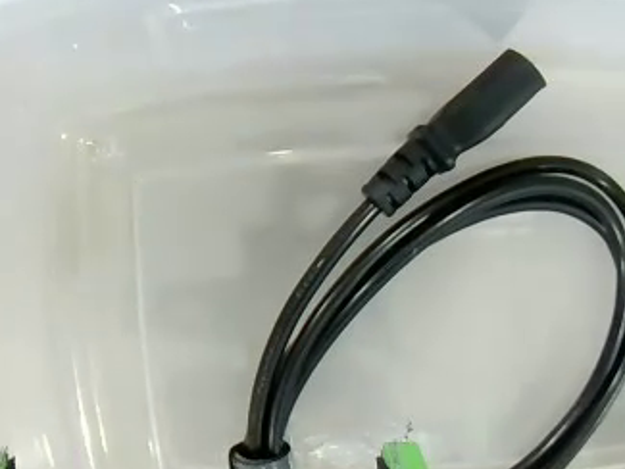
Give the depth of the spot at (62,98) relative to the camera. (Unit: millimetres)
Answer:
203 mm.
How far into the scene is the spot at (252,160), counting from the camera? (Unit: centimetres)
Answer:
22.7 cm.
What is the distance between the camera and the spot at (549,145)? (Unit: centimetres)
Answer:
22.6 cm.
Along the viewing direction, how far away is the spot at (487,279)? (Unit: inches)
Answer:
9.2 in.
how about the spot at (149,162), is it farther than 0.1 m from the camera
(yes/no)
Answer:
Yes.
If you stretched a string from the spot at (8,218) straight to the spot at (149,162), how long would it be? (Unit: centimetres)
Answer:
5.2 cm.
